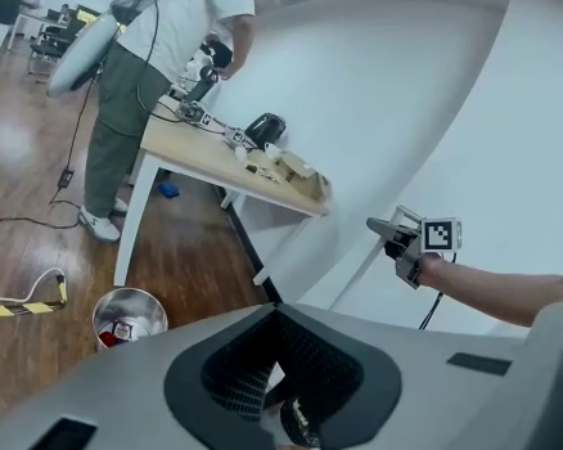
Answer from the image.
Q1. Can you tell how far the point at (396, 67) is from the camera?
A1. Around 92.8 centimetres

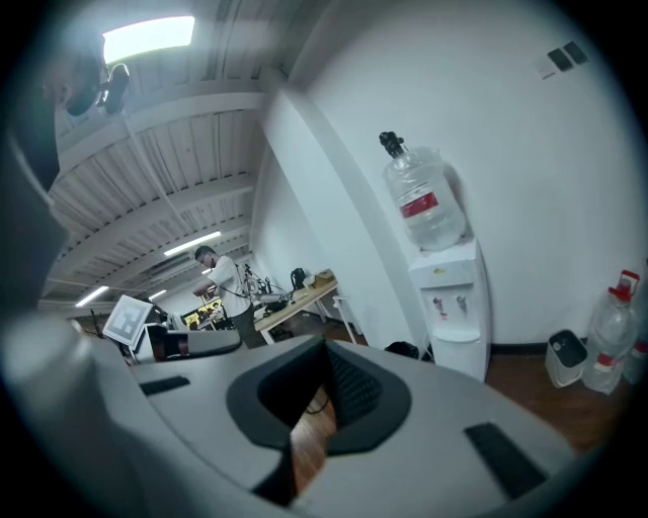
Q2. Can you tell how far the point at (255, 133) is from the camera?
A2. Around 176.7 centimetres

